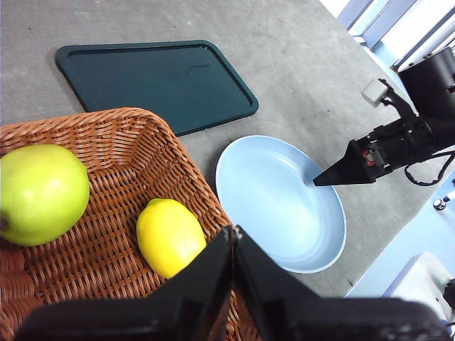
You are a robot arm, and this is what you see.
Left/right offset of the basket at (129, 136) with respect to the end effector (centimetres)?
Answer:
Left by 11.0 cm.
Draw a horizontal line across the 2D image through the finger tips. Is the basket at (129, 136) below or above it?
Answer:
Above.
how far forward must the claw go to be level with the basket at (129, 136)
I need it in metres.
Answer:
0.218 m.
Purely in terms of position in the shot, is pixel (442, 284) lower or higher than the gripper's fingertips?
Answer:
Lower.
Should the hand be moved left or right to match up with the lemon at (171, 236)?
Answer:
Left.
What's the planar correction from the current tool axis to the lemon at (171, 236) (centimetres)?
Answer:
Left by 5.2 cm; down by 7.7 cm.
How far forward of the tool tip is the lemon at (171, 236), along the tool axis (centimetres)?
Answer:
12.3 cm.
